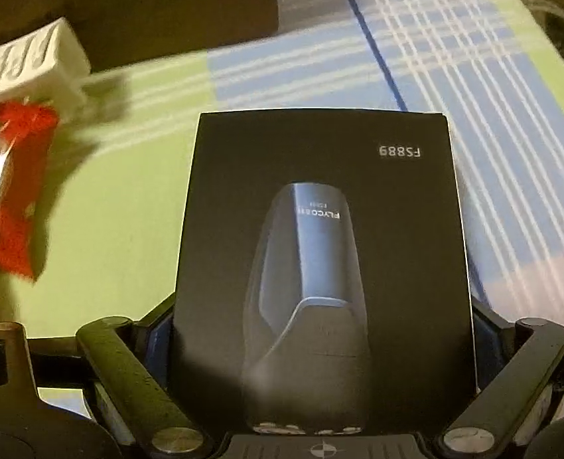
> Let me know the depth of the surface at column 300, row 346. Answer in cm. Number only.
10.6
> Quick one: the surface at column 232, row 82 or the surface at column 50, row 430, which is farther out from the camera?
surface at column 232, row 82
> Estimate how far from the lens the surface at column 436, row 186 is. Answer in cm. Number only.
12.0
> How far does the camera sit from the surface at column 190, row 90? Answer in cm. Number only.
21.1
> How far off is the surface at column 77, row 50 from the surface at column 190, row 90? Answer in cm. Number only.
5.4
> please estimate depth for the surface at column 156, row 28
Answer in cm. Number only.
19.8
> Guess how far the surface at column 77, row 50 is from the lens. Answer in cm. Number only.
18.7
